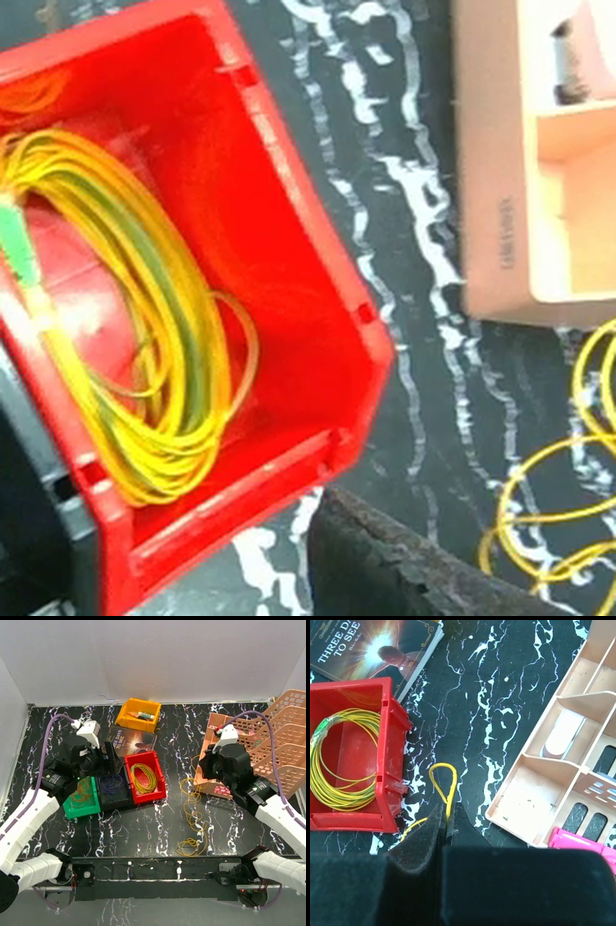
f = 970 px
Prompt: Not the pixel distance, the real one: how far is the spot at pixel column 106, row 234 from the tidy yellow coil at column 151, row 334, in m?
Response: 0.042

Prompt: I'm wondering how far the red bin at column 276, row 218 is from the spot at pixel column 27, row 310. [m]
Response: 0.101

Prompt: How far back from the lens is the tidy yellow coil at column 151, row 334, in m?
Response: 0.371

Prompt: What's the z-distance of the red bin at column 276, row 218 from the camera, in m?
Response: 0.340

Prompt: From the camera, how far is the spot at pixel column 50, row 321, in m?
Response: 0.285

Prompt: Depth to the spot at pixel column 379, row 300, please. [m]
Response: 0.444

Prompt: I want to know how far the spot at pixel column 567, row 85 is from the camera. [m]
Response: 0.467

